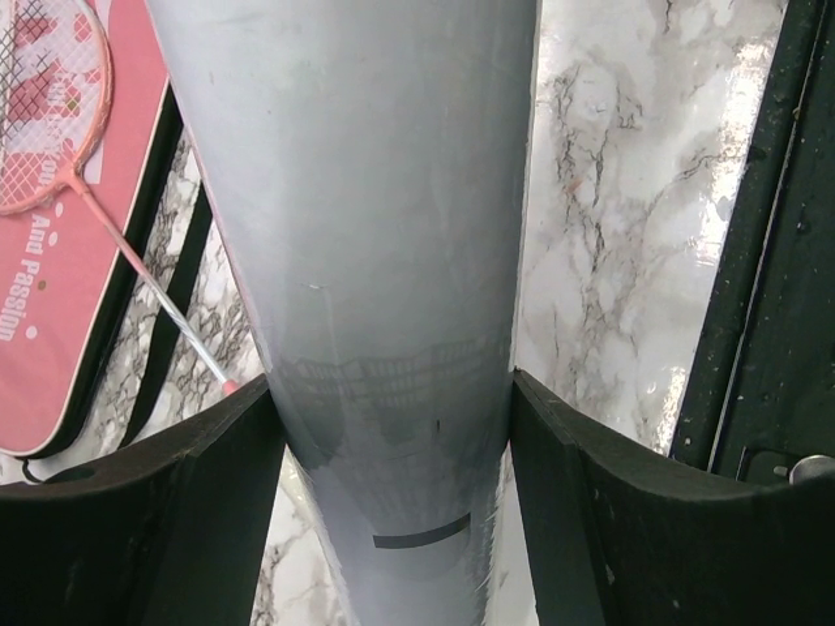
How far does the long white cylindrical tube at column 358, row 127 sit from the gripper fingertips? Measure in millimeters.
89
